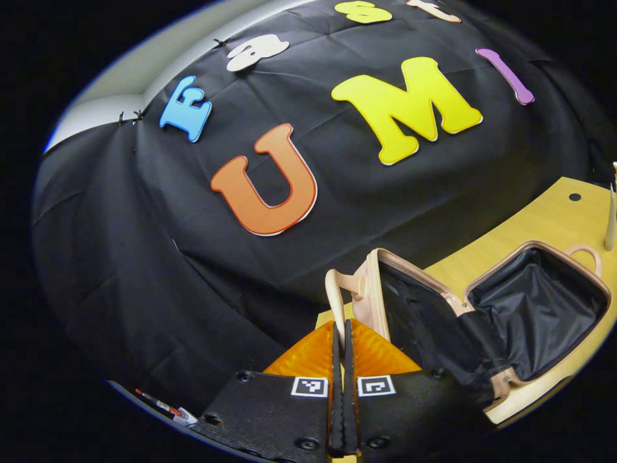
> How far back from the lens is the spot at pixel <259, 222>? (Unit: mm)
roughly 577 mm
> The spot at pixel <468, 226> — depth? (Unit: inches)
roughly 17.6 in
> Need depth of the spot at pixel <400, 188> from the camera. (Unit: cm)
roughly 45.9 cm
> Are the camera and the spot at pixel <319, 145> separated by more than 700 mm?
no
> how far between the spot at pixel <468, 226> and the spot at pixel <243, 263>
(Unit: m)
roughly 0.690 m
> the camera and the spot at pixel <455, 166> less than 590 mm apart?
yes
